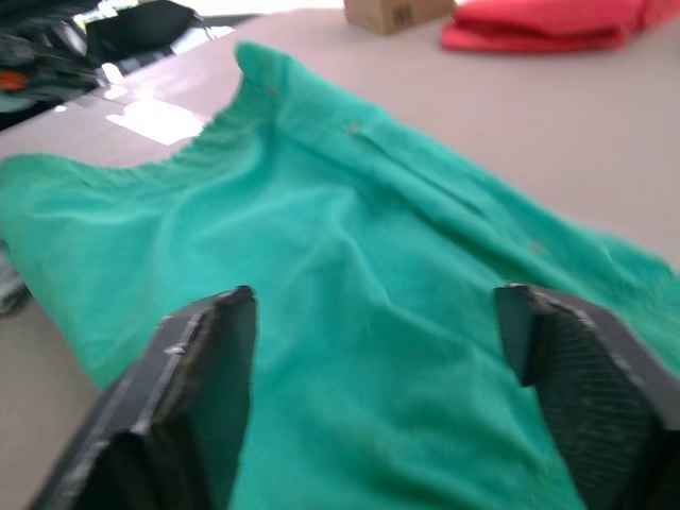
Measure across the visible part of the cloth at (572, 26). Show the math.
Physical size ≈ 18.8 cm
Edges: (447, 26), (653, 26)
Size in the image = 653 - 447 = 206 px
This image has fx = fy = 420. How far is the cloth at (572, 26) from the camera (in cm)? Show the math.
Depth = focal length × physical size / size in the image = 420 × 18.8 / 206 = 38.3 cm
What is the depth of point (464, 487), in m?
0.122
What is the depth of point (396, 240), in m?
0.198
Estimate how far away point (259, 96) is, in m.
0.302
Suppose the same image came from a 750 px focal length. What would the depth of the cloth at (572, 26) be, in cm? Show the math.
Depth = focal length × physical size / size in the image = 750 × 18.8 / 206 = 68.4 cm
